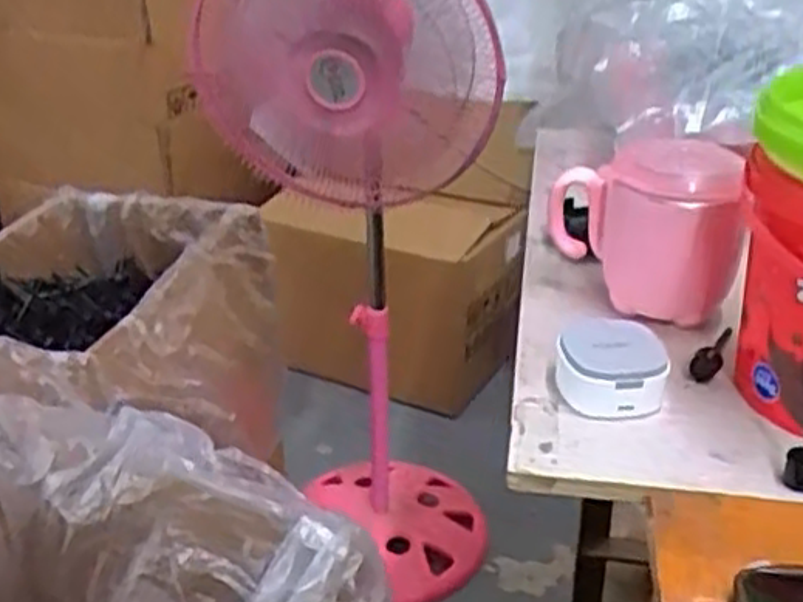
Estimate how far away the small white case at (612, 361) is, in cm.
50.4
